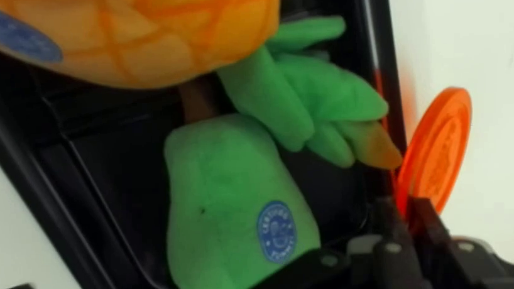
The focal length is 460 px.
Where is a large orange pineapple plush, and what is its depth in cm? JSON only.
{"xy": [129, 15], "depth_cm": 9.9}
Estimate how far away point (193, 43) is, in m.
0.11
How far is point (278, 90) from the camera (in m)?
0.15
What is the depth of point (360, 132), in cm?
16.7
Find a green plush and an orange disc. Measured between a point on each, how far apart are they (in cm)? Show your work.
Green plush: pixel (241, 222), depth: about 15.9 cm
Orange disc: pixel (423, 161), depth: about 17.6 cm
Gap in the image plane: about 7.0 cm
Depth gap = 17.6 - 15.9 = 1.7 cm
Distance = sqrt(gap in the image plane^2 + depth gap^2) = sqrt(7.0^2 + 1.7^2) = 7.2 cm
